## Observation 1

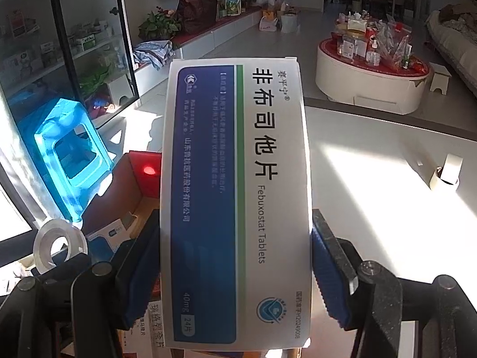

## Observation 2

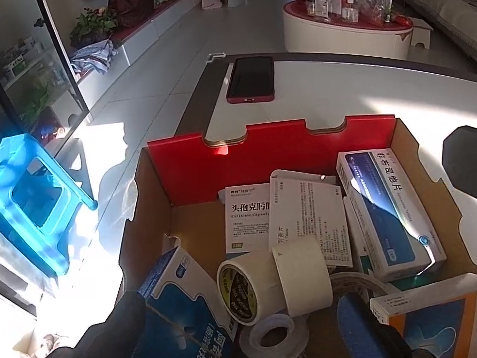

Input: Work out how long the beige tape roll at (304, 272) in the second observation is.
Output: About 4.9 centimeters.
